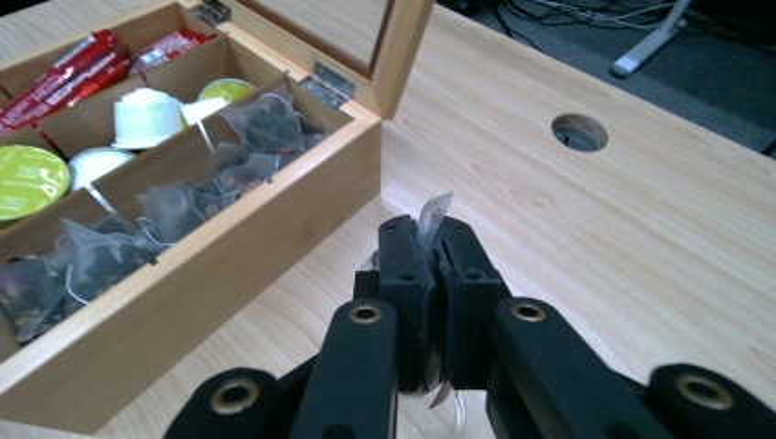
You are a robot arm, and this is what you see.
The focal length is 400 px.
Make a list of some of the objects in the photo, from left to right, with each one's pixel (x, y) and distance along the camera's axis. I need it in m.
- red sachet: [174, 44]; 0.317 m
- wooden box: [344, 64]; 0.258 m

